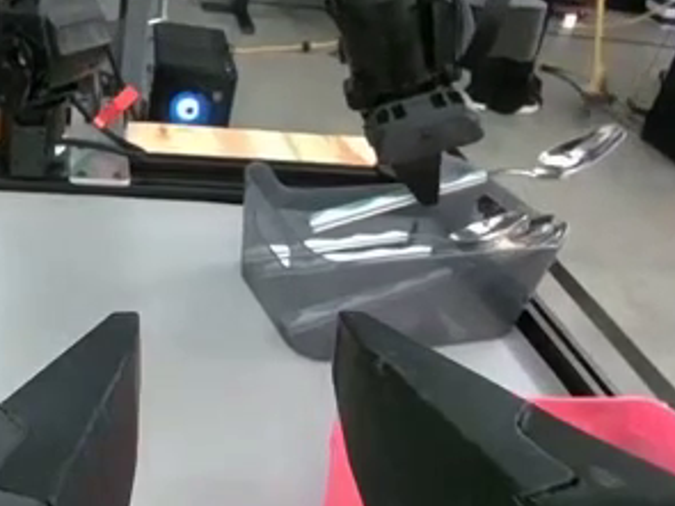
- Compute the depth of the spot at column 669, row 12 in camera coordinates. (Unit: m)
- about 5.147 m
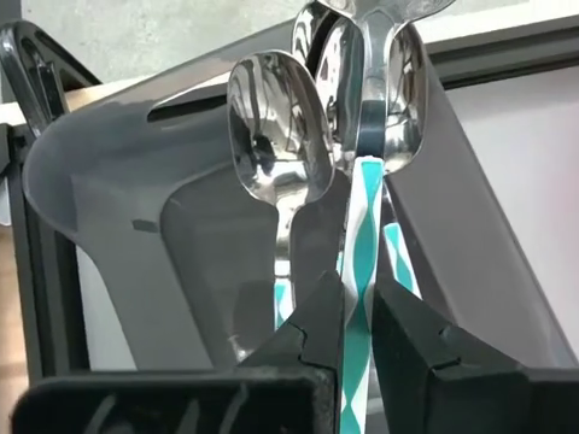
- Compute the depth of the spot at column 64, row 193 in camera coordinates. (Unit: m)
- about 0.145 m
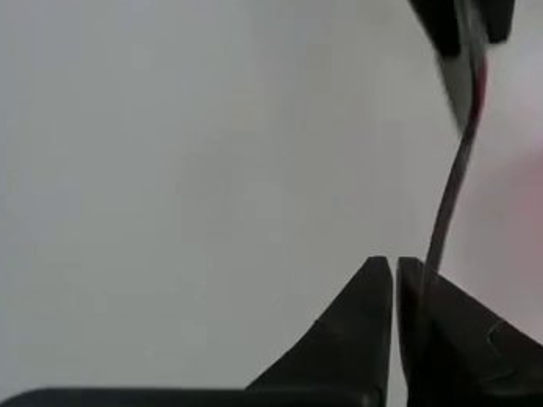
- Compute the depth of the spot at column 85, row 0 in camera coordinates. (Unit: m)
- about 0.322 m
